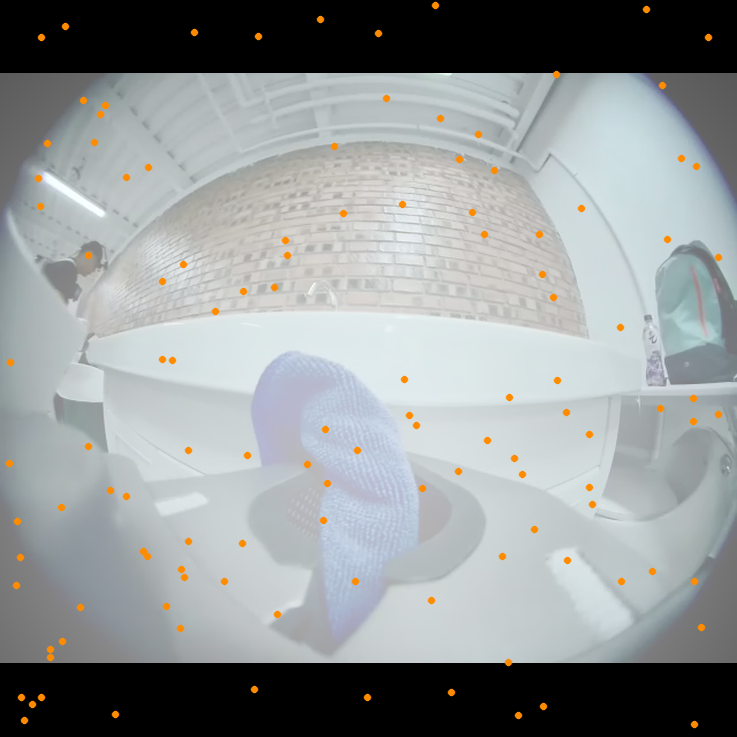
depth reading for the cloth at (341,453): 61 mm
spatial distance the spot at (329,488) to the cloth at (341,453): 19 mm
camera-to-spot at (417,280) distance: 628 mm
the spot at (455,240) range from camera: 645 mm
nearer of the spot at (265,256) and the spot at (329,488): the spot at (329,488)
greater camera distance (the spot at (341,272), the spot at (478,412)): the spot at (341,272)
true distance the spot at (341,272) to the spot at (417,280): 299 mm
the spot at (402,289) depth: 625 mm
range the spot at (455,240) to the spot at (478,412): 855 mm
